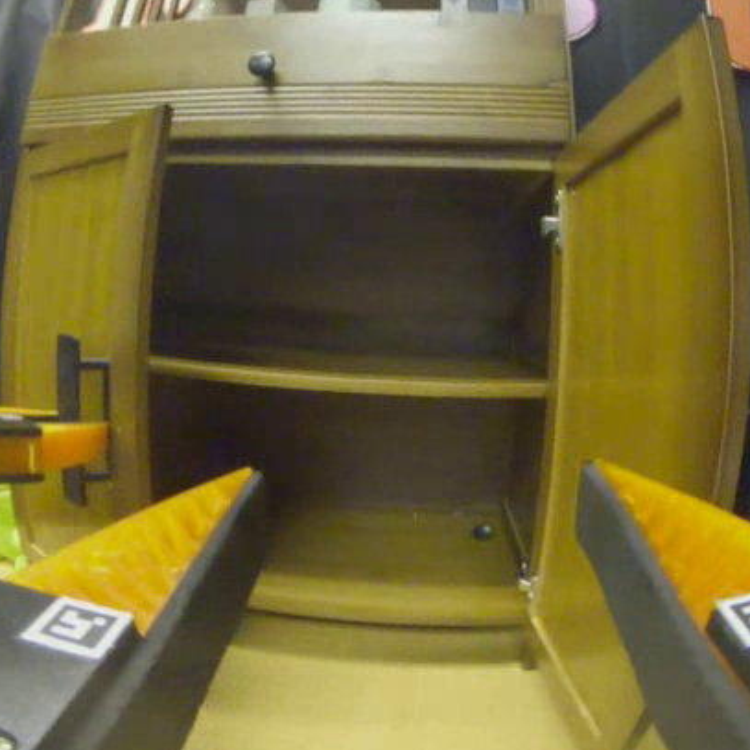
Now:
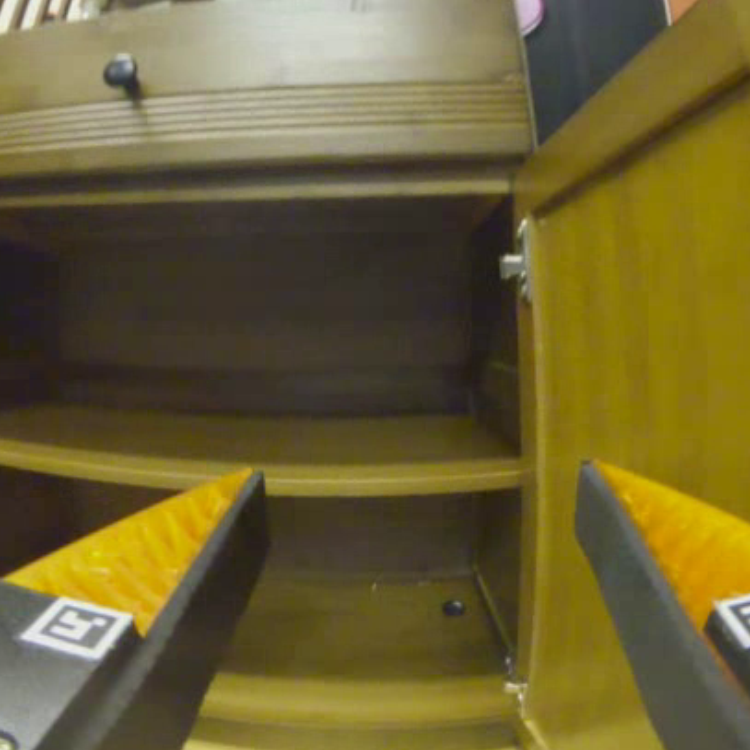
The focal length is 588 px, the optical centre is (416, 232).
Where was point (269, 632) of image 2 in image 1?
[323, 541]
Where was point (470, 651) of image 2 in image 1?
[493, 564]
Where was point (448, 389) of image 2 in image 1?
[495, 338]
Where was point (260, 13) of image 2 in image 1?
[364, 24]
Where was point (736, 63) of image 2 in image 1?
[677, 97]
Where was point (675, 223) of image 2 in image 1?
[643, 188]
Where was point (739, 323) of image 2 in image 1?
[668, 244]
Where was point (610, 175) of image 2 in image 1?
[613, 158]
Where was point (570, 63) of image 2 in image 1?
[618, 59]
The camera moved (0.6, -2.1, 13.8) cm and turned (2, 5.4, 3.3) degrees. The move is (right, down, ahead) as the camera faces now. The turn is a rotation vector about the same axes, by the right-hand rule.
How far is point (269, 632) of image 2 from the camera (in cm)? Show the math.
In image 1: (323, 541)
Lens distortion: too large to triangulate
Estimated depth ≈ 53.1 cm
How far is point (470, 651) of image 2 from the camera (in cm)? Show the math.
In image 1: (493, 564)
Lens distortion: too large to triangulate
Estimated depth ≈ 48.4 cm
